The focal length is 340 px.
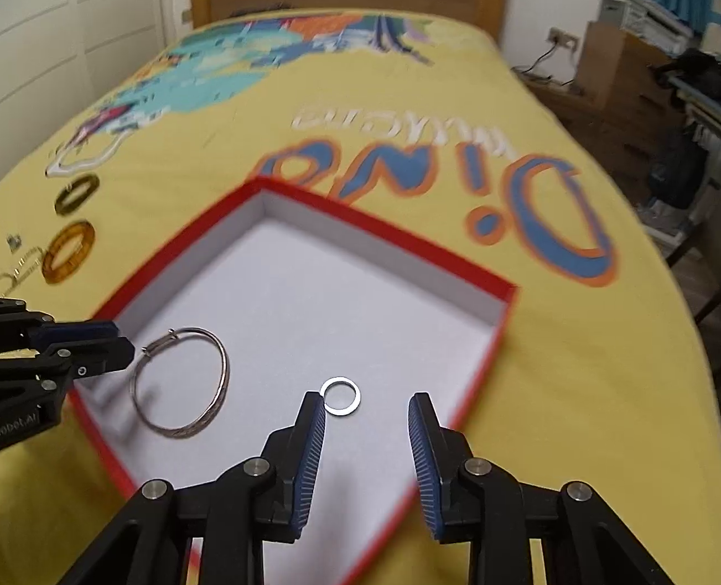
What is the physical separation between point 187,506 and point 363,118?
0.448m

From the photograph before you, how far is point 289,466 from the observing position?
0.073 meters

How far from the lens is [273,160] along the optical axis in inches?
12.73

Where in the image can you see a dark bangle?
[75, 193]

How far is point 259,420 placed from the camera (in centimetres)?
16.7

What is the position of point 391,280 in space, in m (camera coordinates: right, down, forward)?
(0.021, -0.008, 0.226)

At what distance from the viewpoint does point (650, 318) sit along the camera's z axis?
213 mm

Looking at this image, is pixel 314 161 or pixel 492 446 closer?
pixel 492 446

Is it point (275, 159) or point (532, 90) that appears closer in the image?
point (275, 159)

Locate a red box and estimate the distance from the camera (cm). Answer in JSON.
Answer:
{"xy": [505, 314], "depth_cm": 17.6}

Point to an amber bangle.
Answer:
(67, 250)

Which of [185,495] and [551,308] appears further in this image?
[551,308]

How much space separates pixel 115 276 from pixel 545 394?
32.3 cm

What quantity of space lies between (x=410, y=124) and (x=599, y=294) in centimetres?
30.6

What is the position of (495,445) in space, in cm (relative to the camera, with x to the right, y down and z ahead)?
(7.0, 7.9, 15.4)

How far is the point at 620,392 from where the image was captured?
170 mm

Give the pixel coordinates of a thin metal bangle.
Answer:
(217, 380)

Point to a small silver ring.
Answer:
(340, 395)

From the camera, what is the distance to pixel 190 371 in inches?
7.23

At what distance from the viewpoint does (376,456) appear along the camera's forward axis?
15.6 cm

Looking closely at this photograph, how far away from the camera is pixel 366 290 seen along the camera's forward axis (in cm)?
22.2

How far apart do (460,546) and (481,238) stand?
208 millimetres
